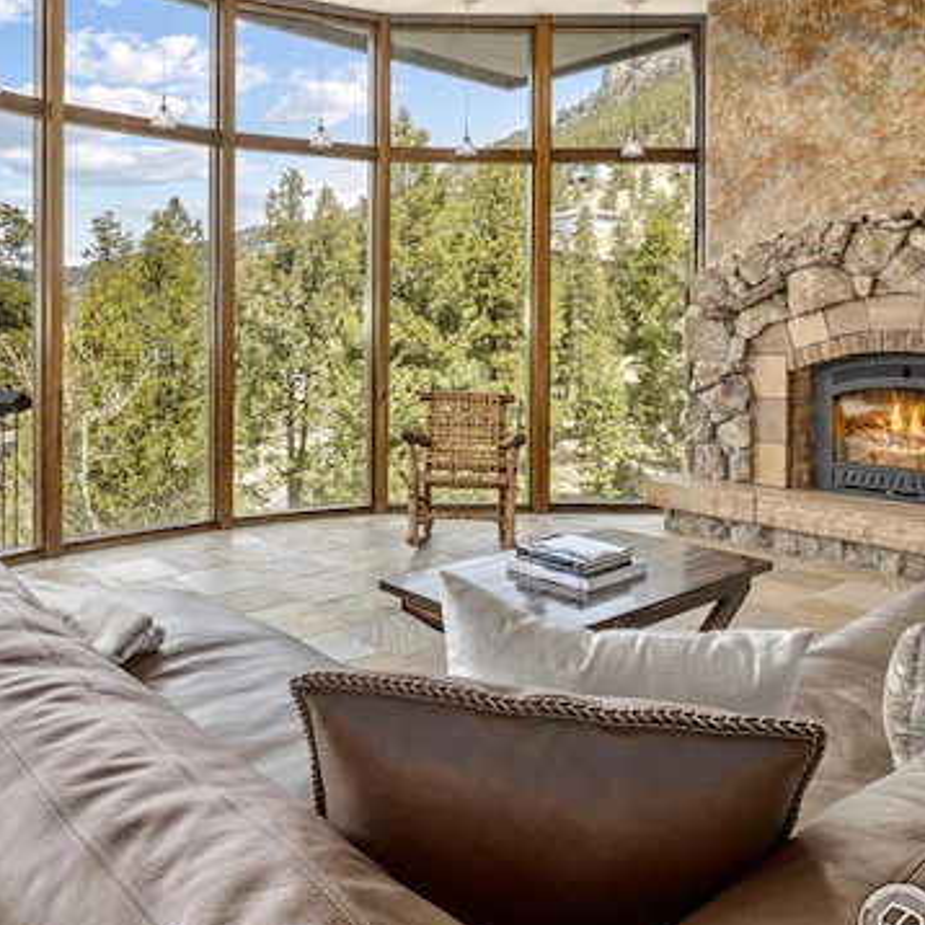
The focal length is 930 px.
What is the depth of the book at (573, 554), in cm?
297.1
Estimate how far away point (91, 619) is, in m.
1.853
